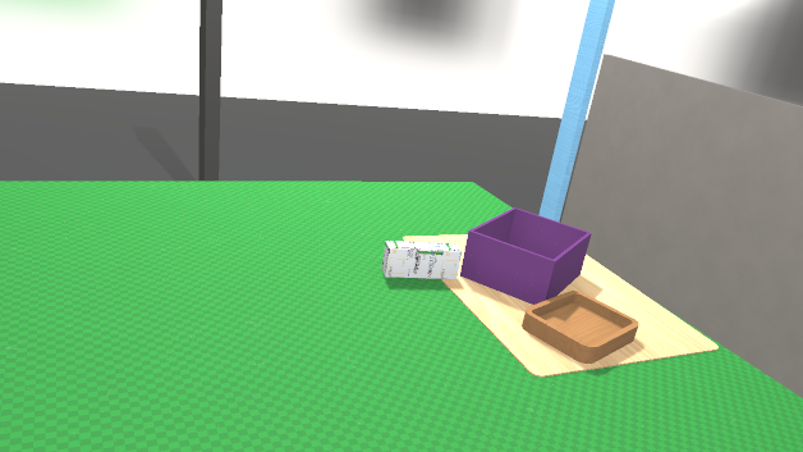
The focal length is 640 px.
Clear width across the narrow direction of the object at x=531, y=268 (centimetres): 13.6
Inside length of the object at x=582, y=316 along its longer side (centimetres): 12.2
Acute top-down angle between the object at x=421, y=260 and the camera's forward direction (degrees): 75
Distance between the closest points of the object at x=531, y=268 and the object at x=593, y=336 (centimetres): 1.3
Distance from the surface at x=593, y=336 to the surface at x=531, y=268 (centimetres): 14.0
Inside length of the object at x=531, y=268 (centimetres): 16.7
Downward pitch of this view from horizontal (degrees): 21
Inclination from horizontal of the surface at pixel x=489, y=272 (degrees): 90
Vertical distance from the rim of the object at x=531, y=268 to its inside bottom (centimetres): 7.4
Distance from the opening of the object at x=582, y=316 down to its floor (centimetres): 1.7
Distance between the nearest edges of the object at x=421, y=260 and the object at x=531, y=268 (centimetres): 0.9
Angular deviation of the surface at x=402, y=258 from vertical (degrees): 0
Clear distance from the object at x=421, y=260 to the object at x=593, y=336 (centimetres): 14.8
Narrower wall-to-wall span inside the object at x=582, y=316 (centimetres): 10.2
